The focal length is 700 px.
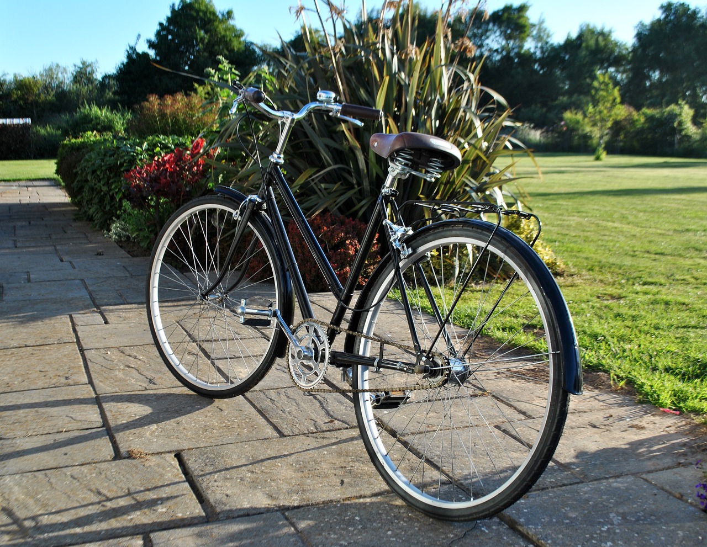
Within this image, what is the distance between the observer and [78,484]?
244cm

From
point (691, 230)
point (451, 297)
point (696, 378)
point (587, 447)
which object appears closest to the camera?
point (587, 447)

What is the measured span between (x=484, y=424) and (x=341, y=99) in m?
3.69

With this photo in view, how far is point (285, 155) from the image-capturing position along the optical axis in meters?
6.18

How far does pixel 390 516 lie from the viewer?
2.28 meters

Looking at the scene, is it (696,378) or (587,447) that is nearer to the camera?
(587,447)

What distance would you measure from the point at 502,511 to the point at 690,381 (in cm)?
175

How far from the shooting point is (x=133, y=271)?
627 centimetres

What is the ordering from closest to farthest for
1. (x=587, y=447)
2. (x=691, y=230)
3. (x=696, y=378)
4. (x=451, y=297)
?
(x=587, y=447) < (x=696, y=378) < (x=451, y=297) < (x=691, y=230)

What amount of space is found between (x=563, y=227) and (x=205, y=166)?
4.75 m

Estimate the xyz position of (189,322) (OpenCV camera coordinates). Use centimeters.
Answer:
(-106, 32, 455)

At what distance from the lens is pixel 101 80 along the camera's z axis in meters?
43.1

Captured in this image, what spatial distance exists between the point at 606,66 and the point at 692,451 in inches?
3176

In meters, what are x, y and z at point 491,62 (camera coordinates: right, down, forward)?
(13.61, -20.75, 69.00)

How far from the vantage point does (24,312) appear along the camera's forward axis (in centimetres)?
475

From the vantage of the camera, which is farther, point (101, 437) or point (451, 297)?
point (451, 297)

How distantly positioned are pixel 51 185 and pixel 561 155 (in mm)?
26830

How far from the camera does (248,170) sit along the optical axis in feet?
19.3

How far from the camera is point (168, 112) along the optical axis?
40.3 ft

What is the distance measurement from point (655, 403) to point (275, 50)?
5.07 metres

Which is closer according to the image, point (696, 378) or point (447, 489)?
point (447, 489)

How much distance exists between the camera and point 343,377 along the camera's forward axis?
2646mm

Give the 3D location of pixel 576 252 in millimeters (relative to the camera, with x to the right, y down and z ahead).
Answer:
(2302, -217, 7246)
